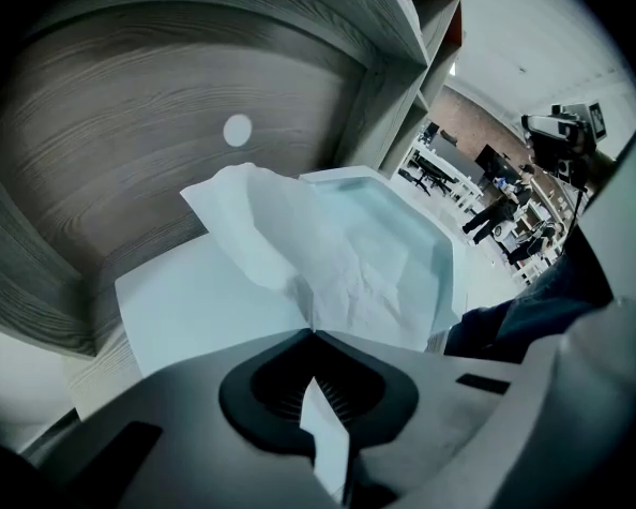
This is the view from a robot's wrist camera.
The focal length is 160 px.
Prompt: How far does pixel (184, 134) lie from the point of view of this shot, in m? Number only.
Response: 0.137

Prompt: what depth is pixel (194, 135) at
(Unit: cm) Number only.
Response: 14.8

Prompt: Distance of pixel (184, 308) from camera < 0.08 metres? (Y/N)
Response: N

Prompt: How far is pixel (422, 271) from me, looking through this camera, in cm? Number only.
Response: 28.5

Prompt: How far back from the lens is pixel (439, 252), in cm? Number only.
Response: 32.6

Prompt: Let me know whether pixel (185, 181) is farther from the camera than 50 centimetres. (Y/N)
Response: N

